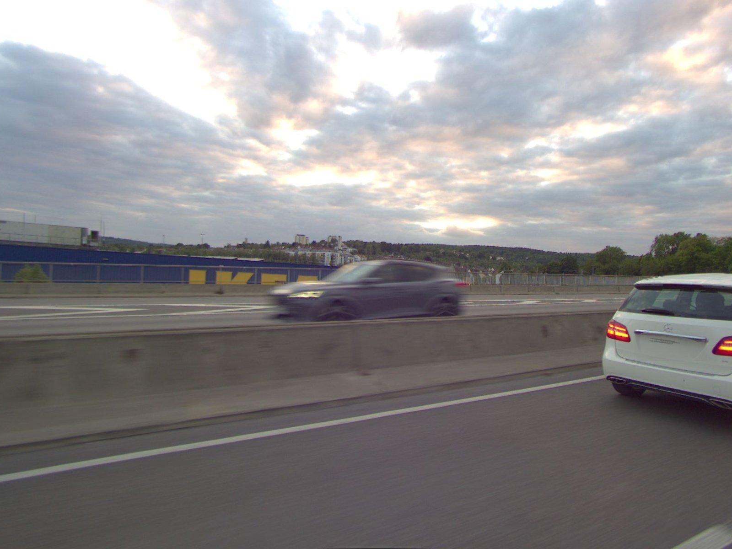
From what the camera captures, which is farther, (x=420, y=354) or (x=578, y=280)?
(x=578, y=280)

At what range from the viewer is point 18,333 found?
9257 millimetres

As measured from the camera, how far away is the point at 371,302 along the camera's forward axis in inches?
360

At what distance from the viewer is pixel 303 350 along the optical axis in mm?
5670

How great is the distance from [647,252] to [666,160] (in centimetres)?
82

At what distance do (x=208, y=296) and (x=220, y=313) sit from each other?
779cm

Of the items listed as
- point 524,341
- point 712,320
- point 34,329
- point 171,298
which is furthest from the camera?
point 171,298

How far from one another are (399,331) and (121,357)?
345cm

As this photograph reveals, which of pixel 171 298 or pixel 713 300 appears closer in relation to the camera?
pixel 713 300

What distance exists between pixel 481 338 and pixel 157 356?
473 centimetres

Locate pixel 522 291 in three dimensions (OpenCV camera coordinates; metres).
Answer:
(10.65, 1.10, 30.27)

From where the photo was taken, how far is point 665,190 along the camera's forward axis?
4014 millimetres

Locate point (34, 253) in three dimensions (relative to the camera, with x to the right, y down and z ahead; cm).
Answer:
(-3343, -206, 4655)

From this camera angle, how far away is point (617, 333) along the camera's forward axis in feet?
14.1

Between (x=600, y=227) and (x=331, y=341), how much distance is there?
11.2ft

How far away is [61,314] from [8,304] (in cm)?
555

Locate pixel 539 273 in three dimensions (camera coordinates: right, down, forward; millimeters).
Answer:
(14440, -32, 37044)

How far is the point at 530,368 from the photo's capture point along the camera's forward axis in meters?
6.84

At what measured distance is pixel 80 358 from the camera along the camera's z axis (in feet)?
14.8

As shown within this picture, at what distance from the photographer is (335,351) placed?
232 inches

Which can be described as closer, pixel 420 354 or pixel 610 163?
pixel 610 163

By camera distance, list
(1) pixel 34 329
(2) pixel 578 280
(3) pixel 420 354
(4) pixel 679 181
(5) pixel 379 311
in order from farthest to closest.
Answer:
1. (2) pixel 578 280
2. (1) pixel 34 329
3. (5) pixel 379 311
4. (3) pixel 420 354
5. (4) pixel 679 181

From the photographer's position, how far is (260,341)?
545 cm
